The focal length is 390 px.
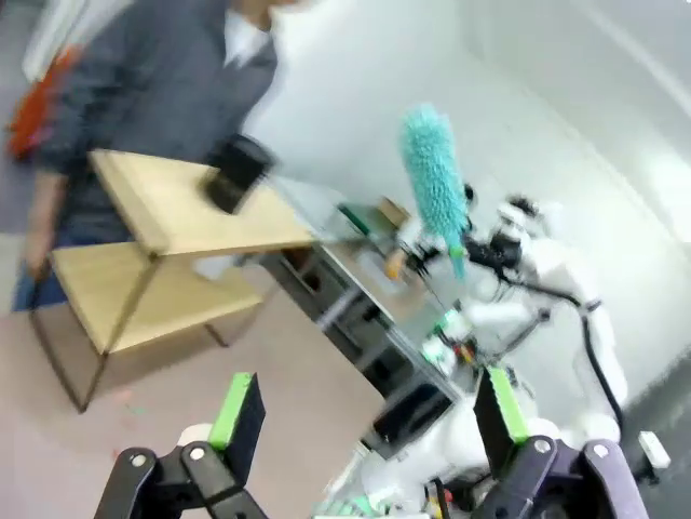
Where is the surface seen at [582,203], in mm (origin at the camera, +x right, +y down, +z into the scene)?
(2223, -735, 3291)

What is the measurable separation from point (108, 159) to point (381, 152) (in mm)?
3927

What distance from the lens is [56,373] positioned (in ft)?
1.705

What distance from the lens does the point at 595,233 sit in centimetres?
326.5

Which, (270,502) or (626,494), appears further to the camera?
(270,502)

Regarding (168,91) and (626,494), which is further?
(168,91)

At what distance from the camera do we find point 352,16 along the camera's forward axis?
7.673ft

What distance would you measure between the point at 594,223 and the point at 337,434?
3.448 metres

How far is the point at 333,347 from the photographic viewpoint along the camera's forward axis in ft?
4.145

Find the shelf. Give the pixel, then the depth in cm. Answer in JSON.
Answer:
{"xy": [174, 216], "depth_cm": 46.2}

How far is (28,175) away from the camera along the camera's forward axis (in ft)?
5.812

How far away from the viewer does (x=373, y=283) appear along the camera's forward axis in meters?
2.357

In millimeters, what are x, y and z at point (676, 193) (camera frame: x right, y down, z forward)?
(2656, -711, 2366)

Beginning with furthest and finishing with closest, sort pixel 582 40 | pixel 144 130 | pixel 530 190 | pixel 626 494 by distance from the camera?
pixel 530 190 → pixel 582 40 → pixel 144 130 → pixel 626 494

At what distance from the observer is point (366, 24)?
8.162 ft

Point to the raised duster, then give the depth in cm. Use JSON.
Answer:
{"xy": [432, 178], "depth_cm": 72.3}

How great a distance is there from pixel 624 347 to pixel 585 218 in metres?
1.333

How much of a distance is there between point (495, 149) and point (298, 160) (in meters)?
1.964

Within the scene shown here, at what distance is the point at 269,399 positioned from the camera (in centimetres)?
87.3
